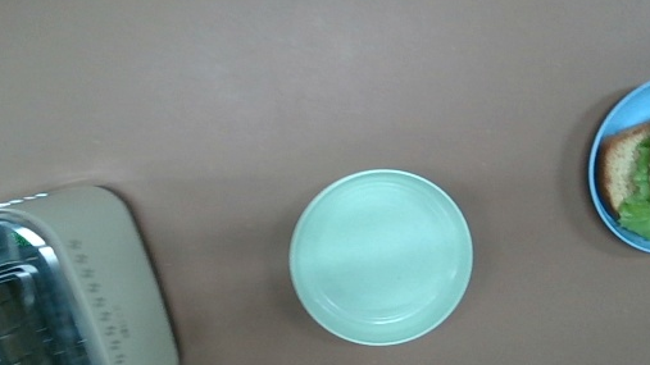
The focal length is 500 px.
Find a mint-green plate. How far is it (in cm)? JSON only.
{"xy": [382, 241], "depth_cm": 55.7}
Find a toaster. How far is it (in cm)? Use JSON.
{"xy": [33, 296], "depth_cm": 37.9}
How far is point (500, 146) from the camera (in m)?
0.549
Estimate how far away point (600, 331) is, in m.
0.584
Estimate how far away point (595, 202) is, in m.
0.546
